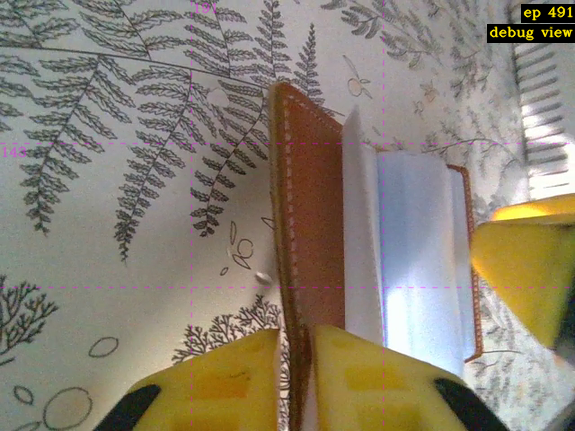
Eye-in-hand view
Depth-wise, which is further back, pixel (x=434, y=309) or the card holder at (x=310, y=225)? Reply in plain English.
Measured from the camera, the farther of pixel (x=434, y=309) and the card holder at (x=310, y=225) is pixel (x=434, y=309).

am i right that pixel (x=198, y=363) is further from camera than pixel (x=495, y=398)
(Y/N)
N

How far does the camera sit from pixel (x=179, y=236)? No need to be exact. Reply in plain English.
Pixel (x=179, y=236) appears at a camera distance of 10 centimetres.

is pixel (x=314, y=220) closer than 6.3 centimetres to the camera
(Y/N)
N

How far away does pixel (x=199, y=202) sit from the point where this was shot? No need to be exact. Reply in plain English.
In this image, the depth of pixel (x=199, y=202) is roughly 10 centimetres.

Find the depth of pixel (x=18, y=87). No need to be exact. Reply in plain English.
Measured from the camera, pixel (x=18, y=87) is 8 centimetres away.

